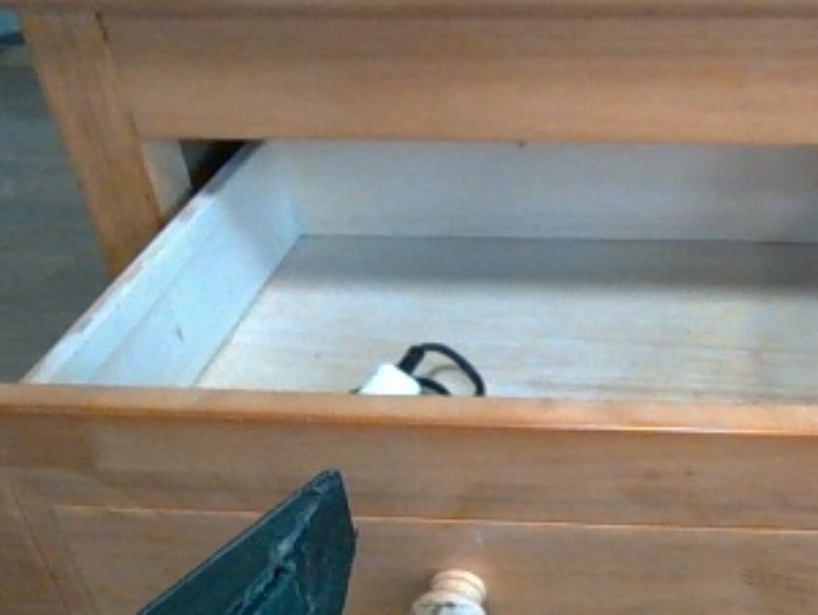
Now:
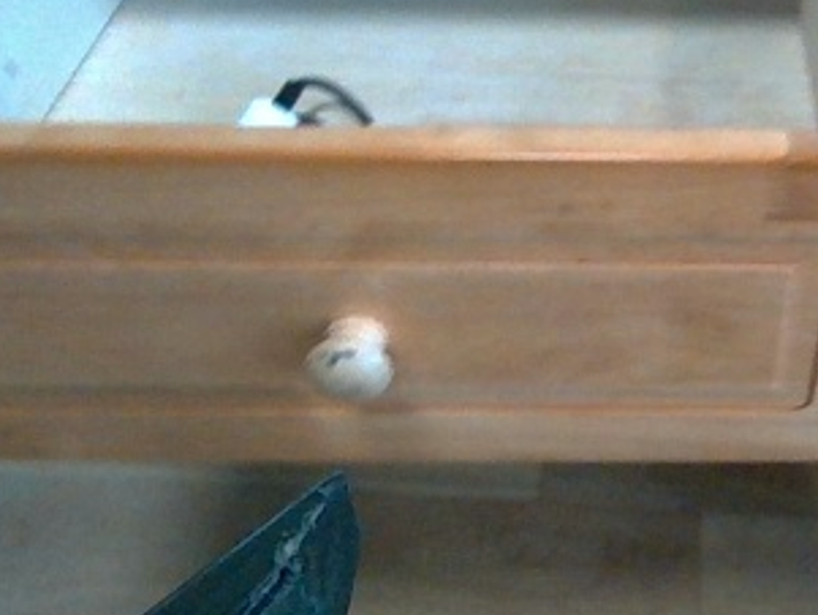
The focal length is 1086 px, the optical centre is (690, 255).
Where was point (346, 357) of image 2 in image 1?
[447, 608]
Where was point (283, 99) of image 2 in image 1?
[408, 362]
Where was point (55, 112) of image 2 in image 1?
[210, 370]
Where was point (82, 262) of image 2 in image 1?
[226, 511]
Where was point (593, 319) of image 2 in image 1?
[676, 579]
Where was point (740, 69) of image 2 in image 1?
out of view
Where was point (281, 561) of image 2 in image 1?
on the gripper
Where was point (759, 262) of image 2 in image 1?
out of view
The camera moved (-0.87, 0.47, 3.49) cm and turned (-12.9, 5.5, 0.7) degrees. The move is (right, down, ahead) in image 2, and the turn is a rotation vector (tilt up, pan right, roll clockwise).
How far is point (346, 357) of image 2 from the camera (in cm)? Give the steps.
Same point in image 1: (447, 608)
Lens distortion: small
Corrected for the turn = (447, 608) rotated by (12.9, -5.5, -0.7) degrees = (351, 361)
Parallax in x = 351 - 346 = 5 px, too small to triangulate
Estimated depth: about 31.5 cm
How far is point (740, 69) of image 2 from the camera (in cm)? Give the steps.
Same point in image 1: out of view, so can't triangulate
Estimated depth: about 49.8 cm
